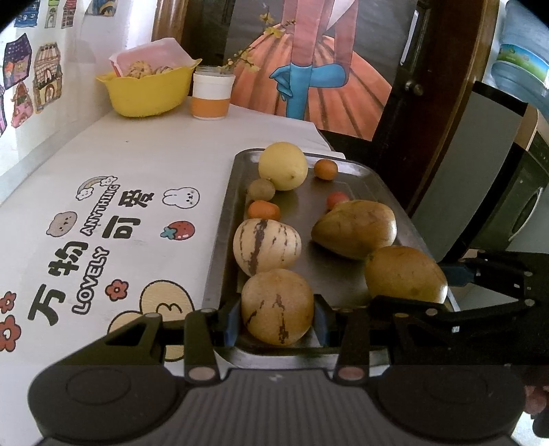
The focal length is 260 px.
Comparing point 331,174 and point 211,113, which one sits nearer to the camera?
point 331,174

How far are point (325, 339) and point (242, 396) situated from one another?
69 mm

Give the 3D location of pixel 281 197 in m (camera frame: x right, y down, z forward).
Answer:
(0.006, -0.047, 0.282)

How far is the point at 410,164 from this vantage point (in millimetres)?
838

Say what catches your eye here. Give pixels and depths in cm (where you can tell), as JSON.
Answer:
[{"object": "yellow bowl", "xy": [147, 89], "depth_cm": 34.7}, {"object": "water bottle", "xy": [523, 73]}]

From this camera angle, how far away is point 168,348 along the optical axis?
13.4cm

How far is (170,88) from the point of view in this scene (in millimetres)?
377

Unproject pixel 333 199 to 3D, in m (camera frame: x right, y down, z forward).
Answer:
(0.060, -0.043, 0.266)

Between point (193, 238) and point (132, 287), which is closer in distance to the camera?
point (132, 287)

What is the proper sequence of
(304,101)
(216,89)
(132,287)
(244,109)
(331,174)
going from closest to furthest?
(132,287), (331,174), (216,89), (244,109), (304,101)

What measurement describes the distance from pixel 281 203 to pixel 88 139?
35.3cm

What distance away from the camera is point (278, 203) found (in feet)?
0.892

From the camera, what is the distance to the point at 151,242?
0.640 ft

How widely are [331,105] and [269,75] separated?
23.9cm

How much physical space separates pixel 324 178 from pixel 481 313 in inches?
10.31

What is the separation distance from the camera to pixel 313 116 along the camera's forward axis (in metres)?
0.810

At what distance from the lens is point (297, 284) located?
14.2 centimetres

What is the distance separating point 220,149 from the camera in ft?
1.161
